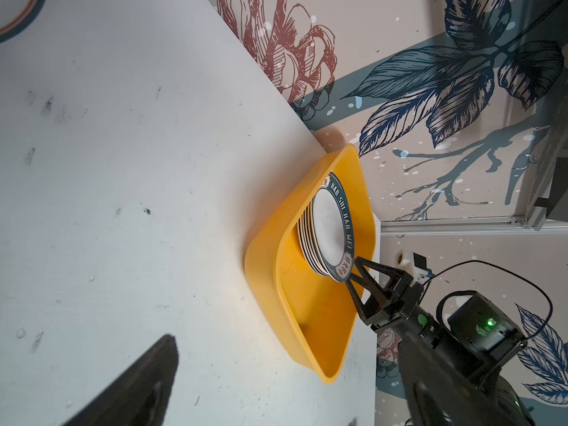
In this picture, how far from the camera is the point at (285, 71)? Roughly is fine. About 0.39 m
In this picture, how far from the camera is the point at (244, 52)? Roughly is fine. About 0.34 m
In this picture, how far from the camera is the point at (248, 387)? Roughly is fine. About 0.32 m
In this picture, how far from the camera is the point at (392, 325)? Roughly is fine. About 0.37 m
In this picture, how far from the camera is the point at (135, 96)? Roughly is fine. About 0.22 m
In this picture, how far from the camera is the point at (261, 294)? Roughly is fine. About 0.30 m
